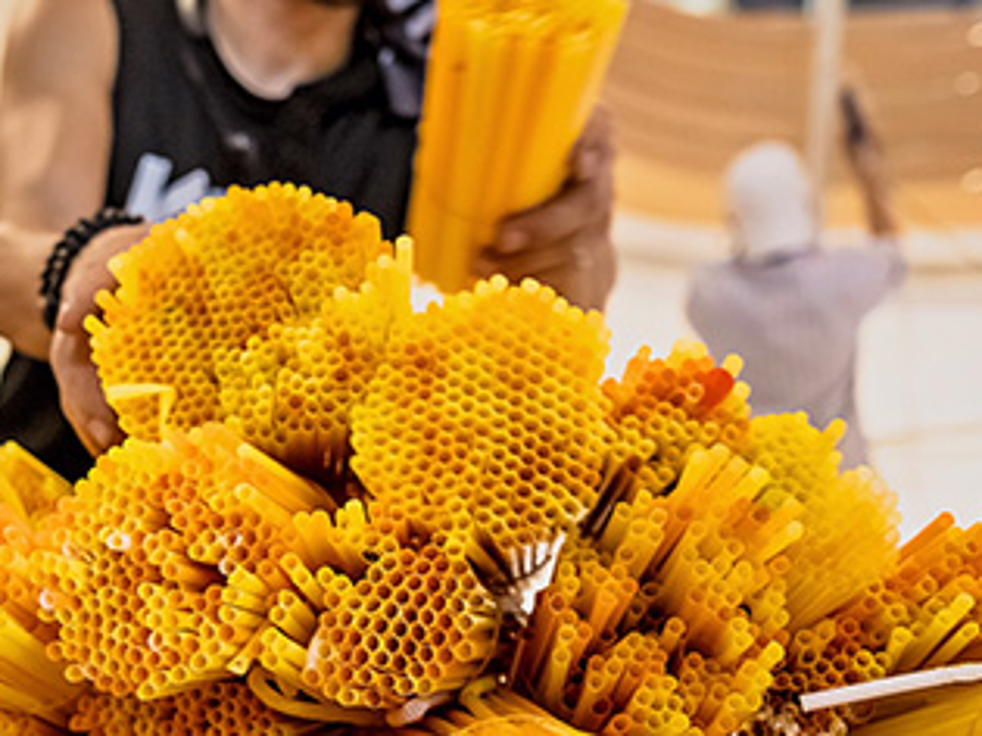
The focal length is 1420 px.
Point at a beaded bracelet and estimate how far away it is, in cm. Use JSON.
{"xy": [73, 251], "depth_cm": 83.3}
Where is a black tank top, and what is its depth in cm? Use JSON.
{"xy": [210, 157], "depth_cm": 117.6}
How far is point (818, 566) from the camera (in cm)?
66.0
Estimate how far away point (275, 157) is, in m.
1.177
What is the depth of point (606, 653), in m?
0.632
